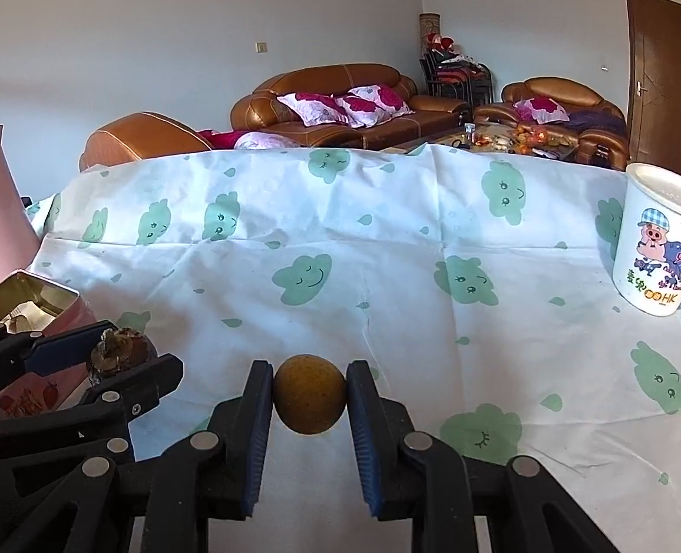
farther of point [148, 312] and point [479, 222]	point [479, 222]
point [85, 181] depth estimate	40 cm
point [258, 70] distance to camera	253 cm
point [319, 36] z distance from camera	279 cm
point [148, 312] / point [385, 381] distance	19 cm
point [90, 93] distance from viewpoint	169 cm
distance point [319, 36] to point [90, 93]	207 cm
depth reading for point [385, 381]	19 cm
